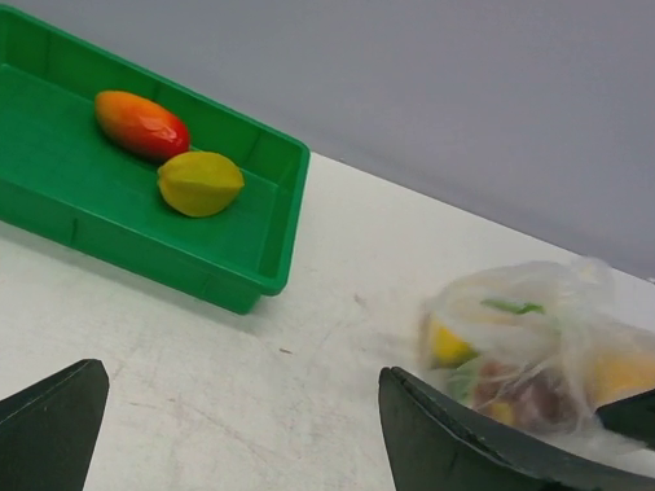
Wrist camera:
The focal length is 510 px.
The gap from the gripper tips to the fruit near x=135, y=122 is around 44 cm.
